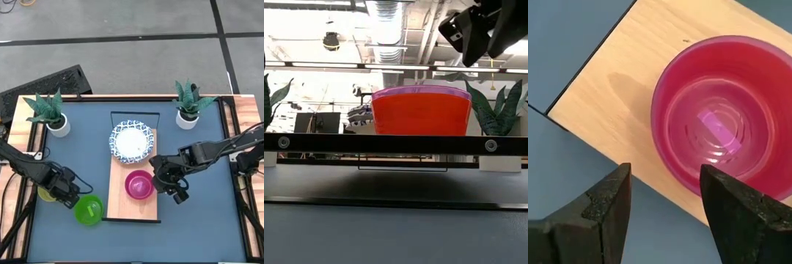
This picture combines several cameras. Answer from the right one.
How far away is the purple bowl seen at (737, 117) from the hand's fingertips?
12.1 cm

